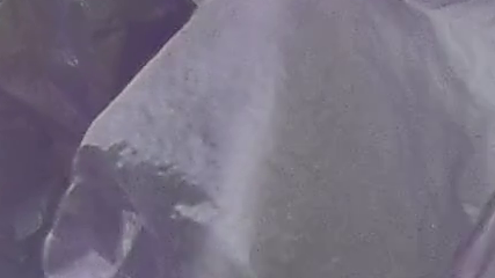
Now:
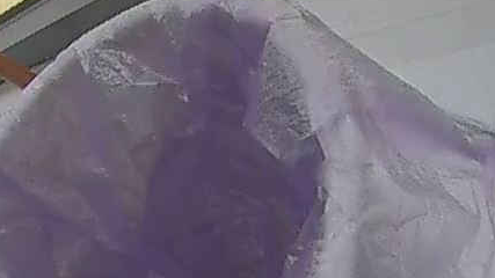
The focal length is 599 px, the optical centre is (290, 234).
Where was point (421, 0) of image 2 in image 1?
out of view
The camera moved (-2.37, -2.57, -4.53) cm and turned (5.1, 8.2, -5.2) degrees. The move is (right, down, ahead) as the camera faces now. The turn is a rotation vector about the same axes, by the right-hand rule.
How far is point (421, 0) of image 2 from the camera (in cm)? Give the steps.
Match in image 1: out of view, so can't triangulate
Estimated depth ≈ 45.7 cm
